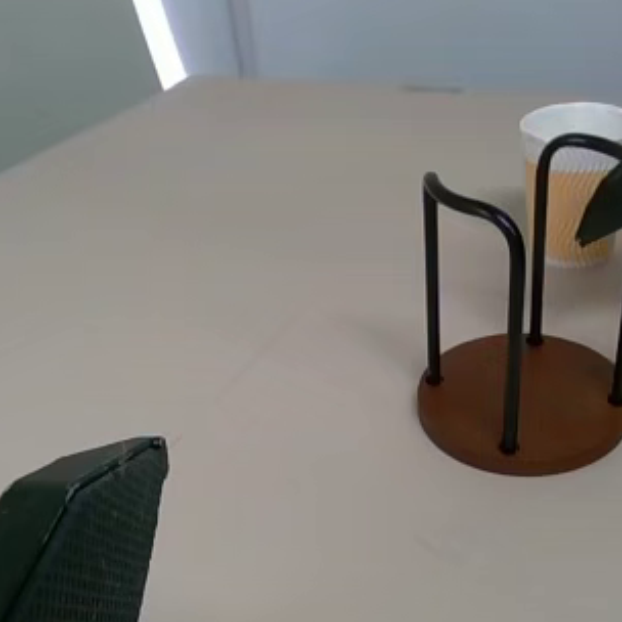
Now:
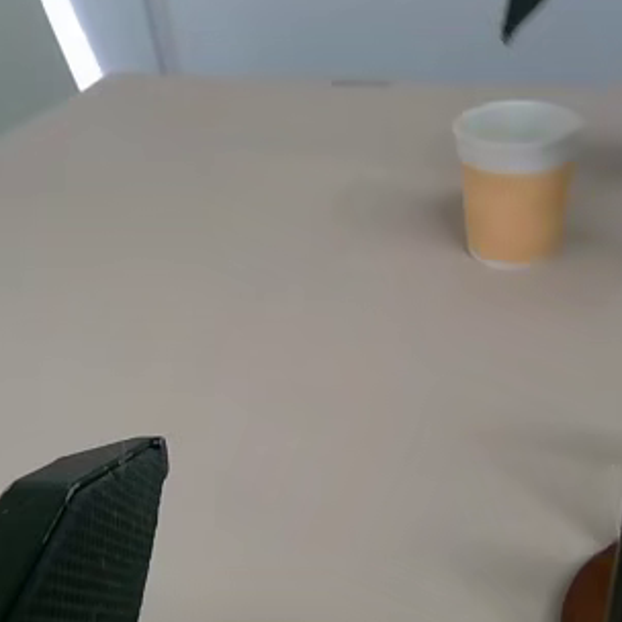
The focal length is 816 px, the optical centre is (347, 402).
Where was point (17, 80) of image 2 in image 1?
[104, 77]
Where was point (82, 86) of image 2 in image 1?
[166, 87]
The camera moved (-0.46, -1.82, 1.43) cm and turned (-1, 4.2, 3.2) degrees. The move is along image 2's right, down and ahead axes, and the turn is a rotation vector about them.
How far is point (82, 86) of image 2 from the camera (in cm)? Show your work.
Match in image 1: (166, 87)
Lens distortion: small
With the camera's turn undone = (166, 87) rotated by (1, -4.2, -3.2) degrees = (82, 77)
Disparity in y = 77 - 86 = -9 px, too small to triangulate
Depth ~ 94.6 cm
